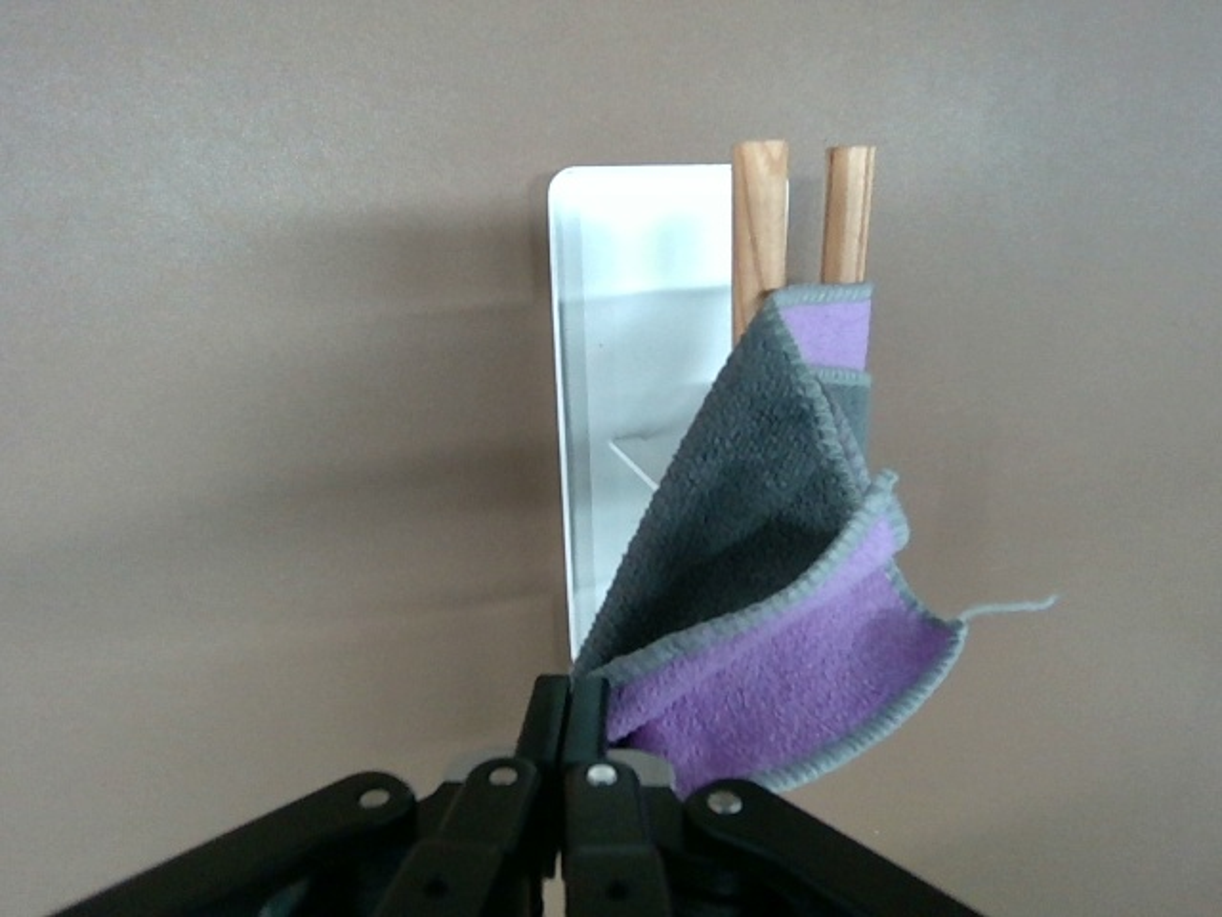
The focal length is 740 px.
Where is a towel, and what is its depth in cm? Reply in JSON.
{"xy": [760, 640], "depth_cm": 16.1}
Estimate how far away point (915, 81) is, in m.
0.330
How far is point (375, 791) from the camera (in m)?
0.112
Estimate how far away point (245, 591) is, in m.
0.321
